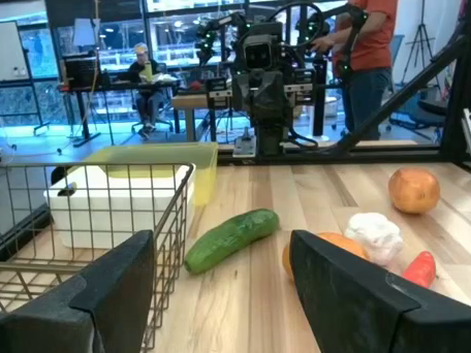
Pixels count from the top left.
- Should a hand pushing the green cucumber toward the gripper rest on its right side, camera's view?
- Yes
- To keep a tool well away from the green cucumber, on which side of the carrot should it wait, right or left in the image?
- Right
